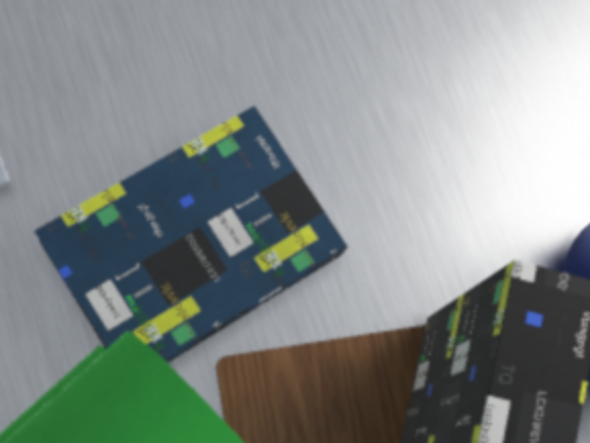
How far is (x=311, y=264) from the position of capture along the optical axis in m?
0.830

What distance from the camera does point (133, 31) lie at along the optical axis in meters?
0.895

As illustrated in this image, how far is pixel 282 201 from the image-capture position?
84.0 centimetres

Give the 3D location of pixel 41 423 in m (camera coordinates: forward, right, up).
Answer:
(0.382, -0.095, -0.076)

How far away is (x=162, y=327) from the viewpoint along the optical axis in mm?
801

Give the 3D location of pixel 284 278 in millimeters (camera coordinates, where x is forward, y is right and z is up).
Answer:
(824, -8, -46)

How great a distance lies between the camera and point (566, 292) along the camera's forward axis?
64.7cm

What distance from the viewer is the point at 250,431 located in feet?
2.678

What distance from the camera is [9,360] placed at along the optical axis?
0.809m

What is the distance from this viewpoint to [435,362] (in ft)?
2.569

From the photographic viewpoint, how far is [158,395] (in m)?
0.370
